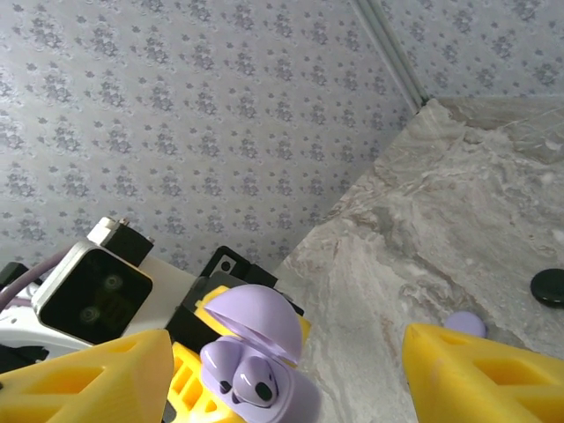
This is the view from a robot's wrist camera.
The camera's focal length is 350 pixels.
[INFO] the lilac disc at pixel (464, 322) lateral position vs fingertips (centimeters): 22.9 right
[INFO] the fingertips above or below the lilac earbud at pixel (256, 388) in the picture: above
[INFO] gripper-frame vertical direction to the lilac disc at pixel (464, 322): down
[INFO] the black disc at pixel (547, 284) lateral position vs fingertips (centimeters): 30.9 right
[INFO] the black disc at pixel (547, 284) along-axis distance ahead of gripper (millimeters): 254
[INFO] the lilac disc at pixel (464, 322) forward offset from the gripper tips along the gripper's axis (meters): 0.260
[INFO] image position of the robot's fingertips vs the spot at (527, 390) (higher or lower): higher
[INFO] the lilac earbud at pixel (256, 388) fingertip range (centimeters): 1.9
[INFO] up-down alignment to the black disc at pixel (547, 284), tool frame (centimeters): 18.0 down
